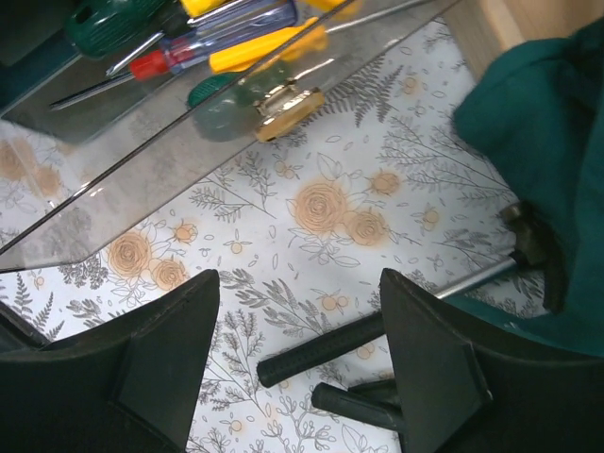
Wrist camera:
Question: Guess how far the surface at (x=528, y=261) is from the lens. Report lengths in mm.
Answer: 266 mm

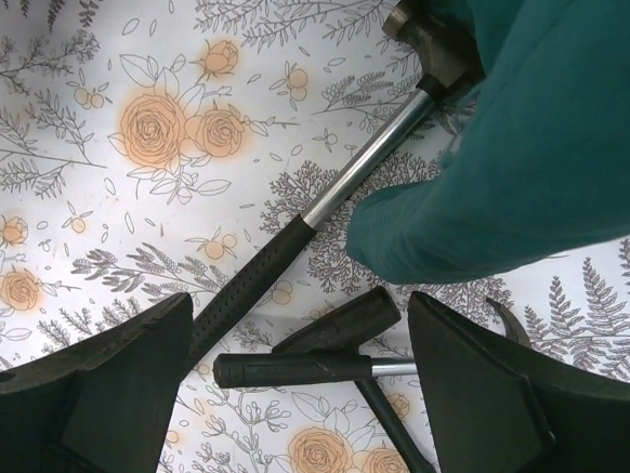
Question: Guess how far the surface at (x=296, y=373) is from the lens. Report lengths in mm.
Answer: 214 mm

